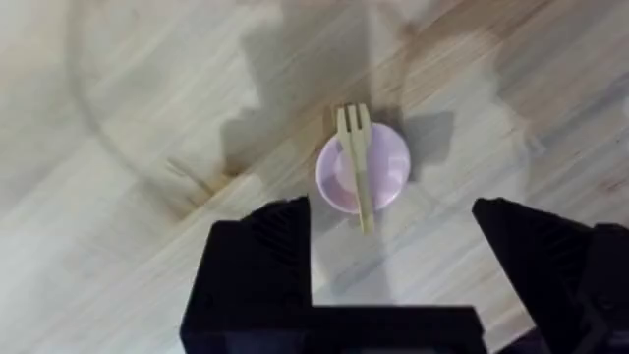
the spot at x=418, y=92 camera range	28 cm
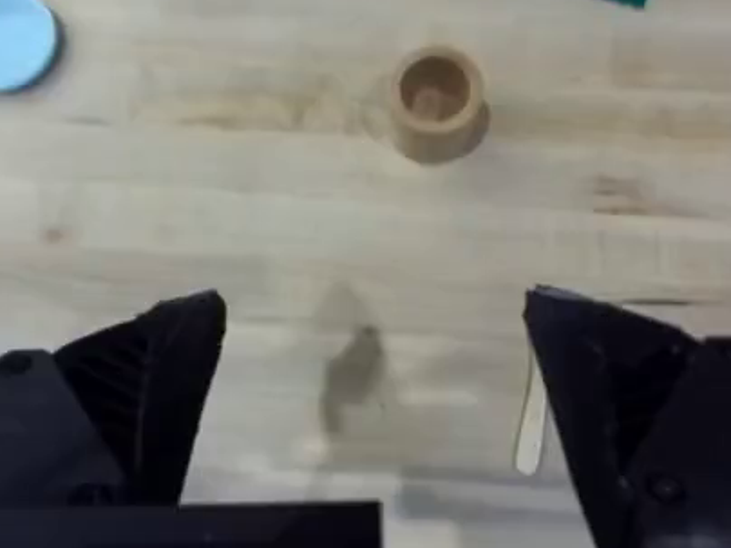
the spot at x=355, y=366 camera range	43 cm
